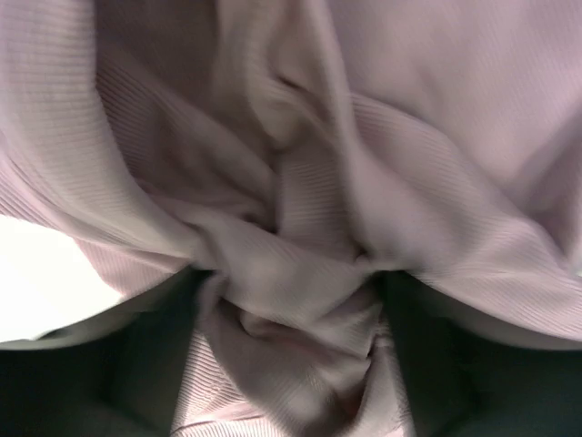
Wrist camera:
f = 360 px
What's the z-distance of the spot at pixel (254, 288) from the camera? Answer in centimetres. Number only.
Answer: 12.5
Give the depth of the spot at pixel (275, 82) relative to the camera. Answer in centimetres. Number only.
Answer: 10.7
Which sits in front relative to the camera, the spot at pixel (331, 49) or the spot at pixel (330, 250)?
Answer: spot at pixel (331, 49)
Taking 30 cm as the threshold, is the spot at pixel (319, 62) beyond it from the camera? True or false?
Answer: False
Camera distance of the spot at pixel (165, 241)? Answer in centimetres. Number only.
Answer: 11.5
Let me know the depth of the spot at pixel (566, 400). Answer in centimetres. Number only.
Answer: 5.0
